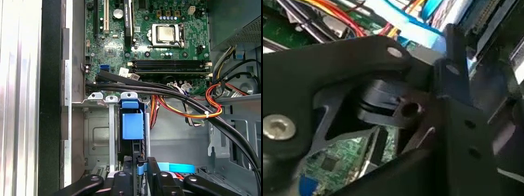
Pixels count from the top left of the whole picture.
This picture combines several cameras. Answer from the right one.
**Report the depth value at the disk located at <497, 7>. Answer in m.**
Roughly 0.146 metres.

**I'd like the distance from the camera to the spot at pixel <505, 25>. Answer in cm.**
It's roughly 14.8 centimetres from the lens.

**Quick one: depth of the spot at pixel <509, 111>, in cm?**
Roughly 12.4 centimetres from the viewpoint.

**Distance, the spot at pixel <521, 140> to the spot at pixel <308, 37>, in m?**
It comes to 0.247 metres.

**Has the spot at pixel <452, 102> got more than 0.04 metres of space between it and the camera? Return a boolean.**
true

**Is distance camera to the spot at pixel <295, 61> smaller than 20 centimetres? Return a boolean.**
true

